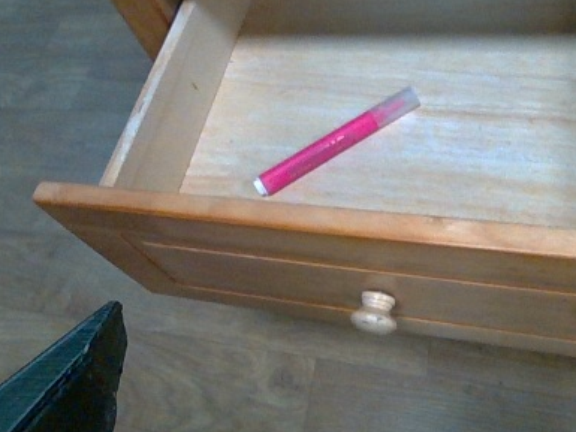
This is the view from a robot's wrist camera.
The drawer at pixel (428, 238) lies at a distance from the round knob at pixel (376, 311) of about 74 mm.
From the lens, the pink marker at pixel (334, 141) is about 404 mm away.
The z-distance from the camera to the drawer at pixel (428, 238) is 254 mm.
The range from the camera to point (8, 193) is 917 mm.
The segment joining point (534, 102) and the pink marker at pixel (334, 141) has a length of 135 mm.
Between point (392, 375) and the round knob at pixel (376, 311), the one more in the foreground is the round knob at pixel (376, 311).
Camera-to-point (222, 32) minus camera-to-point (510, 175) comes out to 93 mm.
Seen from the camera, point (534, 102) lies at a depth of 384 mm.
